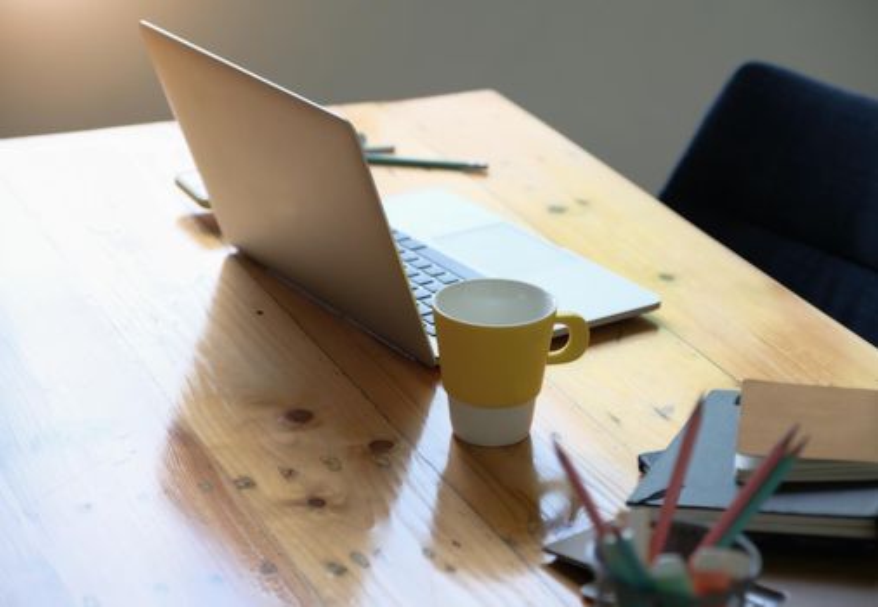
How wide does the yellow coffee mug located at (x=498, y=354) measure (m)?
Answer: Approx. 0.09 meters.
Do you think the laptop located at (x=342, y=208) or the red pencil located at (x=675, y=484) is closer to the camera?
Answer: The red pencil.
